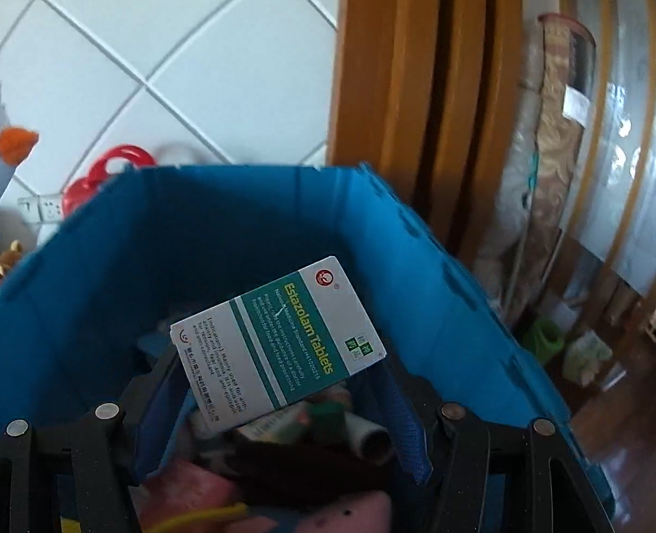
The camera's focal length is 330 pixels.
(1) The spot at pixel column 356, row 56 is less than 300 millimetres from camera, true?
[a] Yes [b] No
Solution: b
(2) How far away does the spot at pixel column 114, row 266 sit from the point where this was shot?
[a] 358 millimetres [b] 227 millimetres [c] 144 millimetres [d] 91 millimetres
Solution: a
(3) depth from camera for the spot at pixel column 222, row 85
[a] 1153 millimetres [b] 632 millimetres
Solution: b
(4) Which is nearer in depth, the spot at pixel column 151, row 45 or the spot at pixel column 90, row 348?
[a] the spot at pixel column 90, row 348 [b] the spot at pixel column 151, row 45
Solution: a
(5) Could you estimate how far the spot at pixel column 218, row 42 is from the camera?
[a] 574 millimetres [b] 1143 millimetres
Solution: a
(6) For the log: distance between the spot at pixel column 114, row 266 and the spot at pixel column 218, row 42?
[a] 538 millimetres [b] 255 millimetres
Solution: a
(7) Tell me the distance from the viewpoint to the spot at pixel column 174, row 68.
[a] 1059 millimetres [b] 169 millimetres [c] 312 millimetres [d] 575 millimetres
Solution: d
